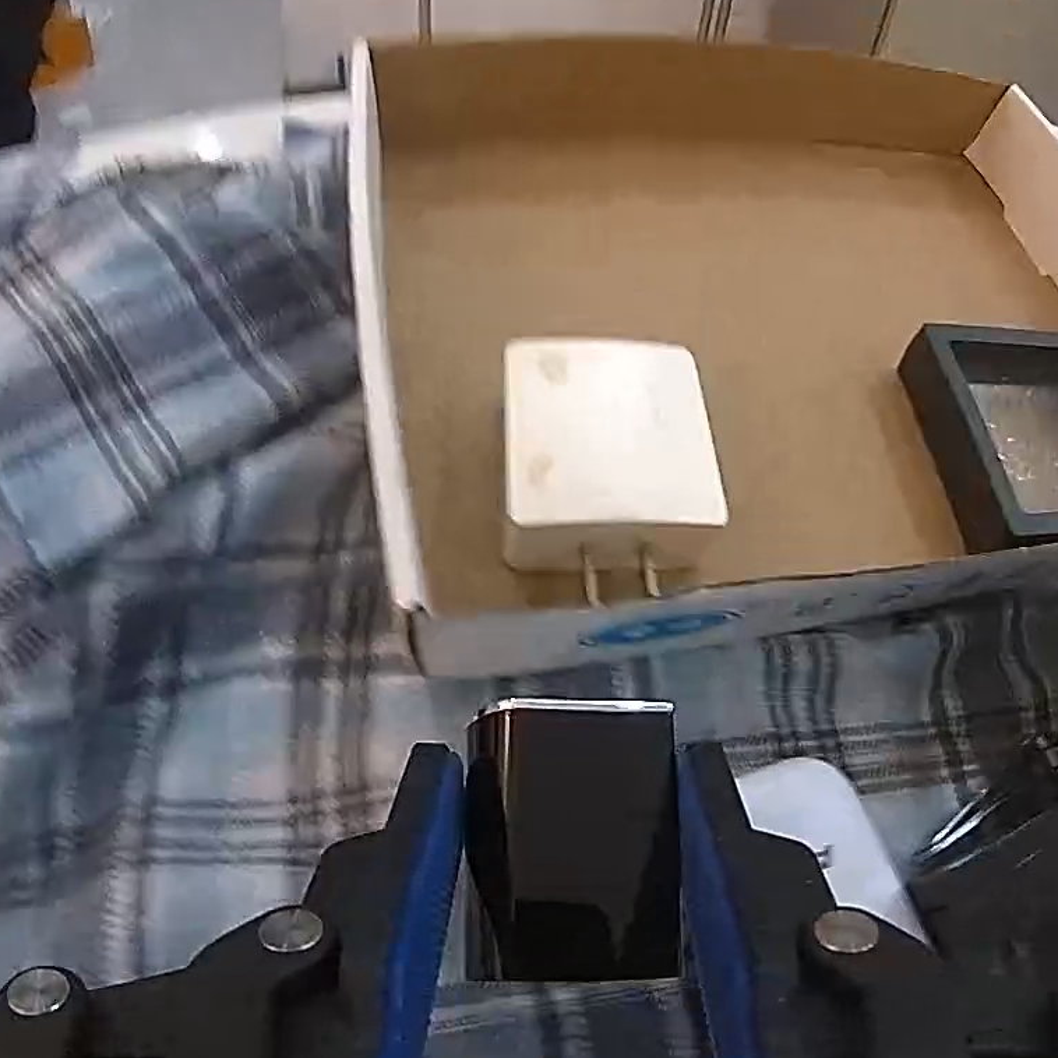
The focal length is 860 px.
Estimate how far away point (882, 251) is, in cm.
25.9
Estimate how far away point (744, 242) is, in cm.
25.0
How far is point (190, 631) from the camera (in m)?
0.174
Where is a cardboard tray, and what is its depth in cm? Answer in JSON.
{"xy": [567, 630], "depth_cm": 15.6}
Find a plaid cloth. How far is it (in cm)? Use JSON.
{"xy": [7, 512], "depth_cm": 16.8}
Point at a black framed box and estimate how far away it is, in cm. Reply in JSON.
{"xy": [1027, 429], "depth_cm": 22.3}
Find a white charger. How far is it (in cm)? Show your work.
Pixel: (612, 452)
Endpoints: (503, 471), (720, 471)
Apparent size = 720 - 503 = 217 px
Physical size ≈ 4.7 cm
Distance = focal length × physical size / apparent size = 860 × 4.7 / 217 = 18.6 cm
